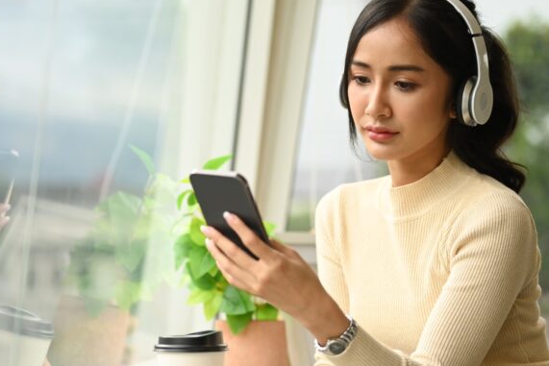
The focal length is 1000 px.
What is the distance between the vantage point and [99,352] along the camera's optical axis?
1603 mm

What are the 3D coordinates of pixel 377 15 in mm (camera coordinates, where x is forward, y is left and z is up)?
(1811, -182, 296)

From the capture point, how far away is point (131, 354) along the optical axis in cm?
188

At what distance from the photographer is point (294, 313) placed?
1401 millimetres

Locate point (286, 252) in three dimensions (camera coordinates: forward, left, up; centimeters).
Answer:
(142, -2, -10)

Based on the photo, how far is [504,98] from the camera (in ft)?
6.25

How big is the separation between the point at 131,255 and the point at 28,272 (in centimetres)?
67

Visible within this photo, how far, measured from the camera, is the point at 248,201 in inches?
53.4

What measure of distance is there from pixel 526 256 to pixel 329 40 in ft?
5.16

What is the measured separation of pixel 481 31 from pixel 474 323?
55 centimetres

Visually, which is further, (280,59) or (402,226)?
(280,59)

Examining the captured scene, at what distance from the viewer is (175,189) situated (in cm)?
220

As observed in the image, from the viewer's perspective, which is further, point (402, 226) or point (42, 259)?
point (402, 226)

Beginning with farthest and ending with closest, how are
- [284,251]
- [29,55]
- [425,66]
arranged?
[425,66], [284,251], [29,55]

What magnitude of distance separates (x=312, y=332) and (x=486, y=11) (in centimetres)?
203

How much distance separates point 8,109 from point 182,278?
0.95 meters

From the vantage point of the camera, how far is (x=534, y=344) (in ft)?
5.82

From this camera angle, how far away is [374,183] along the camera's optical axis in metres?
2.03

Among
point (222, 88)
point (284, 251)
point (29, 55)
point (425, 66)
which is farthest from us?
point (222, 88)

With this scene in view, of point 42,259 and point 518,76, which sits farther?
point 518,76

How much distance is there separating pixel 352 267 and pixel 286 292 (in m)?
0.56

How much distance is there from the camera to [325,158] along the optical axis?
3098mm

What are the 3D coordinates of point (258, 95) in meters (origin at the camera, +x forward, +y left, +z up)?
(2.96, 0.05, 0.26)
